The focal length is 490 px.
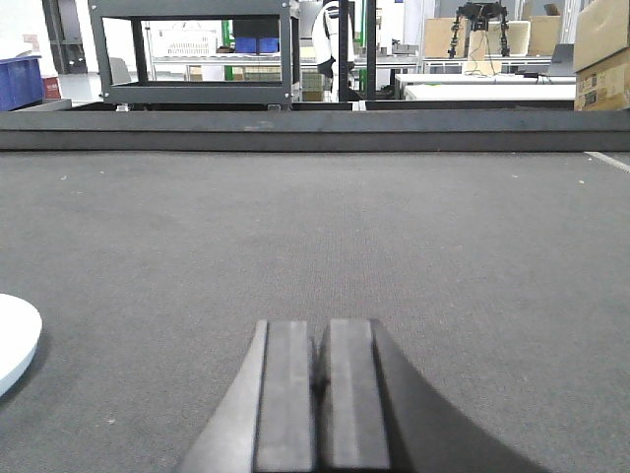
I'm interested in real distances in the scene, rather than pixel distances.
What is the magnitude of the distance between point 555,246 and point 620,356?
0.20m

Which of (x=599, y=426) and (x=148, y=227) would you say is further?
(x=148, y=227)

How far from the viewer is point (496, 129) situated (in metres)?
0.93

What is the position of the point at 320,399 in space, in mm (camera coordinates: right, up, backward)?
(1, -33, -89)

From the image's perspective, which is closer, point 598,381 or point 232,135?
point 598,381

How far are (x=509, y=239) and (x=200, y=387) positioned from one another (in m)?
0.40

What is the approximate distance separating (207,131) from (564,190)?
646mm

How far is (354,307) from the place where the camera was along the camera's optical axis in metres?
0.44

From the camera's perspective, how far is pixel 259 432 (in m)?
0.08

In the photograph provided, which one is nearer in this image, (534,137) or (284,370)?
(284,370)

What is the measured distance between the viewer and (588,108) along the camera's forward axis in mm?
1137

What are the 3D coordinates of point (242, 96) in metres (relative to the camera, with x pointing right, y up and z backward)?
(-0.227, 0.394, -1.548)

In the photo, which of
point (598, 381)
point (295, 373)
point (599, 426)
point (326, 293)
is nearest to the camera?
point (295, 373)

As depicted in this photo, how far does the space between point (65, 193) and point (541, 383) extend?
0.69 m

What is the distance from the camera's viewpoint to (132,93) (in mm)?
1570

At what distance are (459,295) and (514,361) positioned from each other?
10.0 cm

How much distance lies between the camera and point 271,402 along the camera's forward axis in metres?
0.08

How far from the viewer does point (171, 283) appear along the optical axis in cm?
48.7

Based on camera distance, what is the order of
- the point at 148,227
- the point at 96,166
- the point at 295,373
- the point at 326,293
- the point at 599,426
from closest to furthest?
the point at 295,373 → the point at 599,426 → the point at 326,293 → the point at 148,227 → the point at 96,166

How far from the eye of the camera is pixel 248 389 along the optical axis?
88mm

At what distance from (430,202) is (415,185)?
3.07 inches

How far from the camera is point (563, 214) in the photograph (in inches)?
25.38

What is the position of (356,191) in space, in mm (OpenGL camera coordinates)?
(65, 44, -746)
